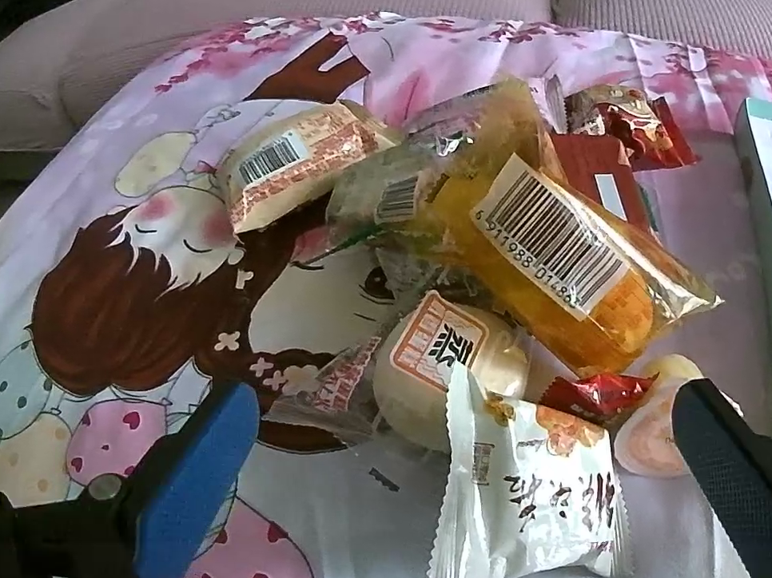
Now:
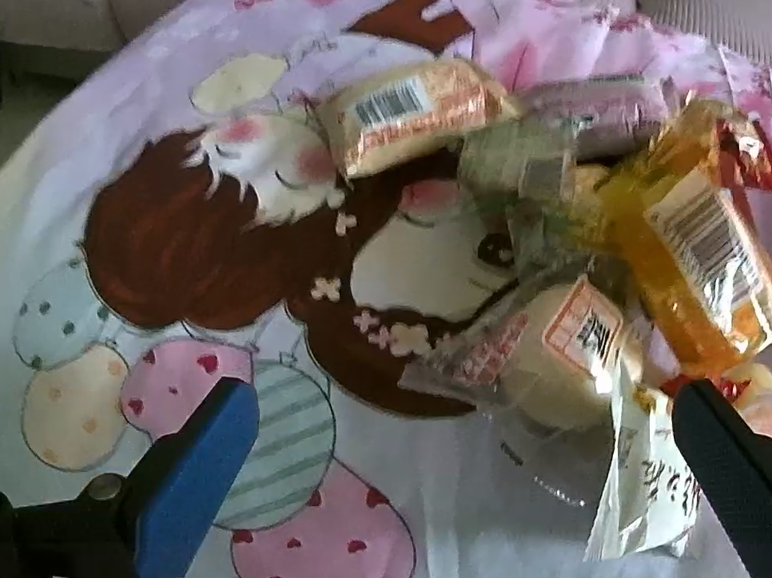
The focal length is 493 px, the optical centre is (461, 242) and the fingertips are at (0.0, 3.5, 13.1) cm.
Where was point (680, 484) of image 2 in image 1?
[574, 498]
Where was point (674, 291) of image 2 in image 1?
[526, 290]
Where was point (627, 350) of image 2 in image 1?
[499, 360]
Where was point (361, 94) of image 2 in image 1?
[244, 155]
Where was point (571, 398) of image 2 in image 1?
[428, 417]
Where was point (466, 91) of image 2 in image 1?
[340, 132]
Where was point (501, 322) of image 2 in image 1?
[358, 349]
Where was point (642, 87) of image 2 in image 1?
[516, 90]
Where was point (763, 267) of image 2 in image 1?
[630, 245]
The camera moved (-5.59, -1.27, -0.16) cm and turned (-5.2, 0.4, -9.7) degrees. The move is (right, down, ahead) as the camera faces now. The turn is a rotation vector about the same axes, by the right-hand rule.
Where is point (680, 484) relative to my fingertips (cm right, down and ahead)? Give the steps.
In image 1: (574, 498)
Lens distortion: too large to triangulate
Depth ≈ 14.6 cm
Right of the camera ≈ 7.7 cm
Down from the camera ≈ 8.5 cm
From the fingertips = (right, down, depth) − fingertips = (7.7, 8.5, 14.6) − (0.0, 3.5, 13.1) = (7.7, 5.0, 1.5) cm
Between the fingers? no
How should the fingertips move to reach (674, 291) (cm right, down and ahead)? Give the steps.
In image 1: (526, 290)
Lens distortion: too large to triangulate
Depth ≈ 15.2 cm
Right of the camera ≈ 7.1 cm
Down from the camera ≈ 1.6 cm
From the fingertips = (right, down, depth) − fingertips = (7.1, 1.6, 15.2) − (0.0, 3.5, 13.1) = (7.1, -1.9, 2.1) cm
Between the fingers? no
